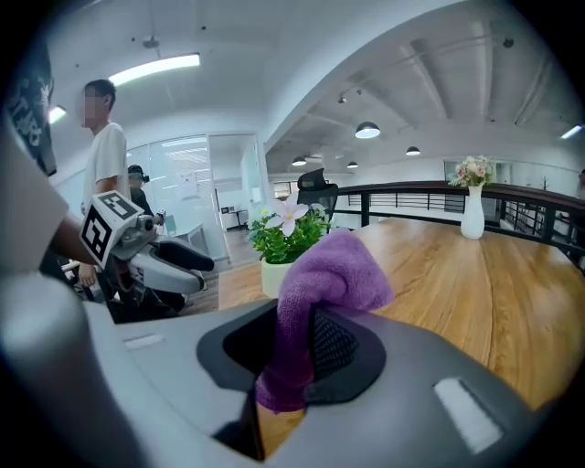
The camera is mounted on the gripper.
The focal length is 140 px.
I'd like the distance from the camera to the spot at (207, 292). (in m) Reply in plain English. Approximately 1.51 m.
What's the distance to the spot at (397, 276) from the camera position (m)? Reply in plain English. It's 0.27 m away.
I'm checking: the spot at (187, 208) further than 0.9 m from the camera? Yes
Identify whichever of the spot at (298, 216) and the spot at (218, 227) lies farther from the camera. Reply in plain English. Probably the spot at (218, 227).
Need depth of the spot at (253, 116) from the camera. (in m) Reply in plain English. Roughly 2.31 m from the viewpoint.
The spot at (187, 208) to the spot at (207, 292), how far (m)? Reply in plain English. I'd say 1.57 m.
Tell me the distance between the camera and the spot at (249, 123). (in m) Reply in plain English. Estimated at 2.32 m.
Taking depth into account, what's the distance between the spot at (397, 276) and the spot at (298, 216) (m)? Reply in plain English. Around 0.26 m.
